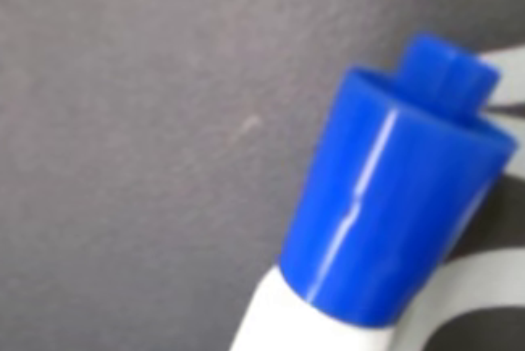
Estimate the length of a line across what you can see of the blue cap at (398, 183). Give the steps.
True size ≈ 1.6 cm
Opposite edges: (322, 138), (466, 224)
Apparent size = sqrt((466 - 322)^2 + (224 - 138)^2) = 168 px
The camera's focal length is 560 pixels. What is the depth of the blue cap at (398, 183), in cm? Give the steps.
Depth = focal length * true size / apparent size = 560 * 1.6 / 168 = 5.3 cm
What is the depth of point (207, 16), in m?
0.06
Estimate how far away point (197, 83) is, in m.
0.06
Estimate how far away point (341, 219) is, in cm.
5.4
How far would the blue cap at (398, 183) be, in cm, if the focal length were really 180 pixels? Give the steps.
Depth = focal length * true size / apparent size = 180 * 1.6 / 168 = 1.7 cm
